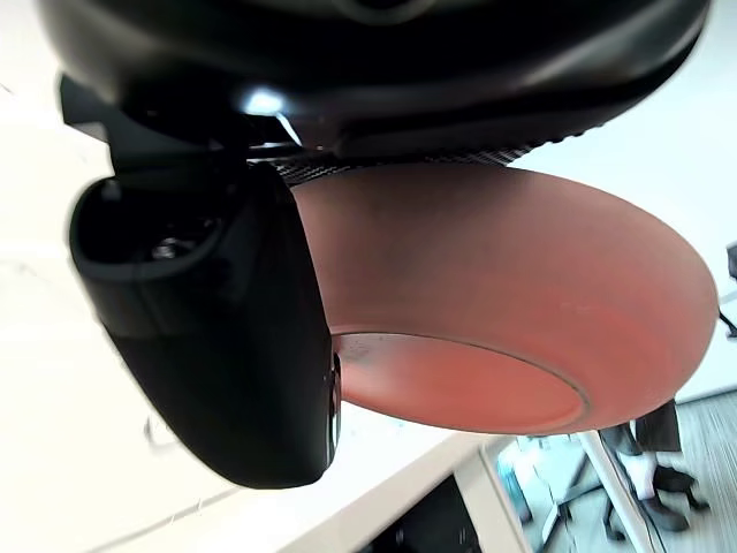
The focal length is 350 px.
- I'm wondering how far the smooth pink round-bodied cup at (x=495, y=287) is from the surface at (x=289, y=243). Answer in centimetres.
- Around 4 centimetres
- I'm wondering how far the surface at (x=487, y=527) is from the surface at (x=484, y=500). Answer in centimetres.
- Around 3 centimetres
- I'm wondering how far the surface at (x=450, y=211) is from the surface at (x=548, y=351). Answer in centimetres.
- Around 4 centimetres
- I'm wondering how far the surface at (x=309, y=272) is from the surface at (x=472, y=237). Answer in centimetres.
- Around 3 centimetres
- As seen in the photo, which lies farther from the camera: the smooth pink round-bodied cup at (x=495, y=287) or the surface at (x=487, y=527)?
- The surface at (x=487, y=527)
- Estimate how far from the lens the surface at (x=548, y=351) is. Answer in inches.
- Around 3 inches
